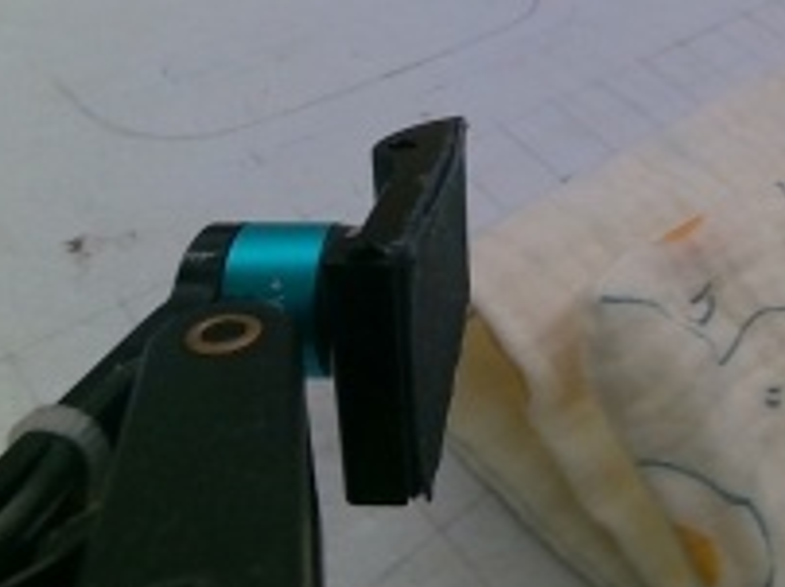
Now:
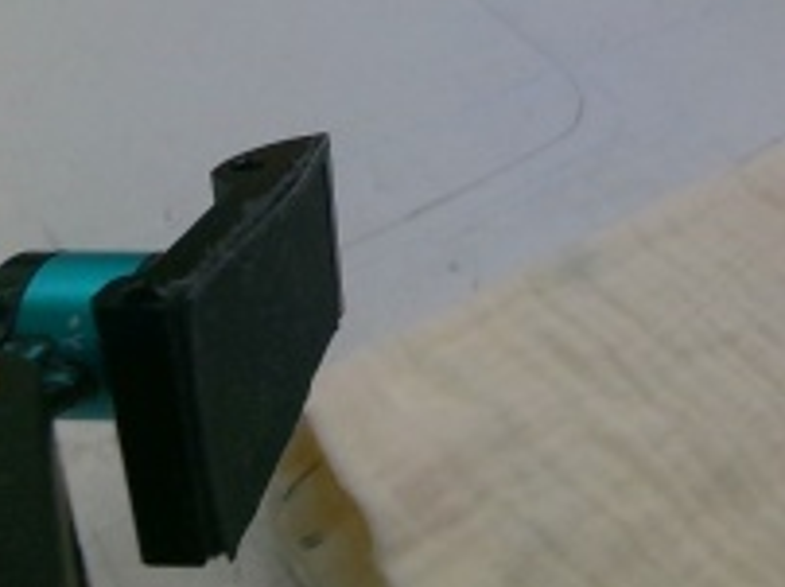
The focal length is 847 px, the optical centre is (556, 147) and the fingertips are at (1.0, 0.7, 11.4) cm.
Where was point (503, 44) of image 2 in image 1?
out of view
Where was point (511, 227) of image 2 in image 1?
[476, 87]
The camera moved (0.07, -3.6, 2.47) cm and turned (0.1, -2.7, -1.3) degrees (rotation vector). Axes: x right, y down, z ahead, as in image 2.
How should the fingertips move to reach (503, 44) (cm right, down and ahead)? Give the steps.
In image 1: out of view, so can't triangulate
Depth by eye ≈ 26.6 cm
Right of the camera = (x − centre x) × depth ÷ focal length = (503 − 556) × 26.6 ÷ 847 = -1.7 cm
Down from the camera = (y − centre y) × depth ÷ focal length = (44 − 147) × 26.6 ÷ 847 = -3.2 cm
Offset = (right, down, depth) − fingertips = (-1.7, -3.2, 26.6) − (1.0, 0.7, 11.4) = (-2.7, -3.9, 15.2) cm
Is that point where the fingertips would close? no
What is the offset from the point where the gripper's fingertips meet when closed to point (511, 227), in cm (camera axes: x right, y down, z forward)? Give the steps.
In image 1: (476, 87)
Lens distortion: small
Corrected for the turn = (476, 87) rotated by (-0.1, 2.7, 1.3) degrees = (517, 87)
Shift in y = 87 − 227 = -140 px
Pixels from centre = 87 − 147 = -60 px
Depth = (focal length × move down − pixels from centre × move ahead) ÷ shift = (847 × (-3.6) − (-60) × 2.47) ÷ (-140) = (-3049.2 − (-148.2)) ÷ (-140) = -2901 ÷ (-140) = 20.7 cm
Right of the camera = (x − centre x) × depth ÷ focal length = (511 − 556) × 20.7 ÷ 847 = -1.1 cm
Down from the camera = (y − centre y) × depth ÷ focal length = (227 − 147) × 20.7 ÷ 847 = 2.0 cm
Offset = (right, down, depth) − fingertips = (-1.1, 2.0, 20.7) − (1.0, 0.7, 11.4) = (-2.1, 1.3, 9.3) cm
Is that point where the fingertips would close? no
